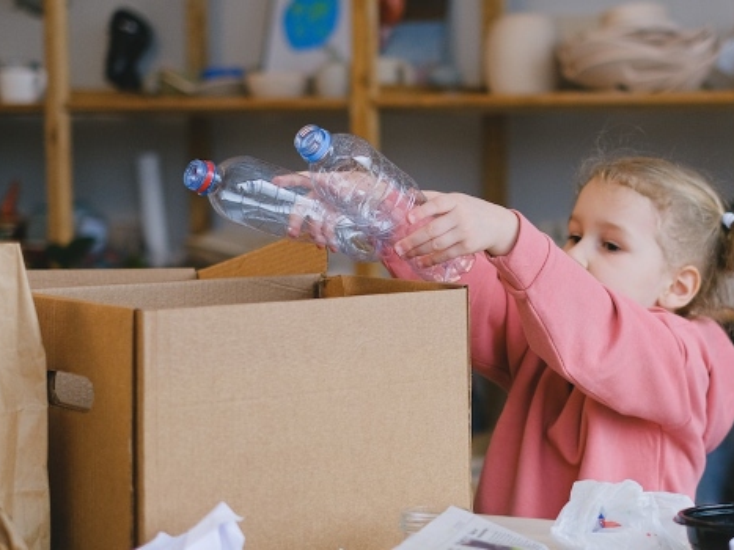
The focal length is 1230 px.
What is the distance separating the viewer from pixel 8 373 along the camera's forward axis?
3.04ft

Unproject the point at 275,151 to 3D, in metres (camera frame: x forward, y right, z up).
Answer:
(3.72, -0.27, 0.37)

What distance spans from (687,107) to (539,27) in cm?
39

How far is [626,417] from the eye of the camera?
1393 mm

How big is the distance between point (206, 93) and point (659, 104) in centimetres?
124

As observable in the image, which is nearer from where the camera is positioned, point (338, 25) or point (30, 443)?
point (30, 443)

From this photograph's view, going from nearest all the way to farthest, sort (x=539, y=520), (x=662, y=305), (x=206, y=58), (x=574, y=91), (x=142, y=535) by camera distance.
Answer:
(x=142, y=535) → (x=539, y=520) → (x=662, y=305) → (x=574, y=91) → (x=206, y=58)

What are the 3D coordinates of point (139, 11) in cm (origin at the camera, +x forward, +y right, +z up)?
(389, -70, 82)

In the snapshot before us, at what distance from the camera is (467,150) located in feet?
11.3

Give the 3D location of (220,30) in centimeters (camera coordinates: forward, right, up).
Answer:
(376, -44, 74)

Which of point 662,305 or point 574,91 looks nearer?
point 662,305

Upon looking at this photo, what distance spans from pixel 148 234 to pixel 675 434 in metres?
2.60

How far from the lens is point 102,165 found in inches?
158

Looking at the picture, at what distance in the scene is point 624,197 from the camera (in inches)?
59.0

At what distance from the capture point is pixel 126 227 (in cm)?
387

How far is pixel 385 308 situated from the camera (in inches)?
37.9

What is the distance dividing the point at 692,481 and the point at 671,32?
1501 millimetres

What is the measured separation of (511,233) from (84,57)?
10.2ft

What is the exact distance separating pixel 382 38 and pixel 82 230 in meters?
1.06

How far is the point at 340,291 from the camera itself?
3.89ft

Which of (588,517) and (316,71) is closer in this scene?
(588,517)

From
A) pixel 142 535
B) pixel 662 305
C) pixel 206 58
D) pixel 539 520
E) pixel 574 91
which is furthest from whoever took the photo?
pixel 206 58

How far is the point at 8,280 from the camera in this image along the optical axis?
3.04 ft
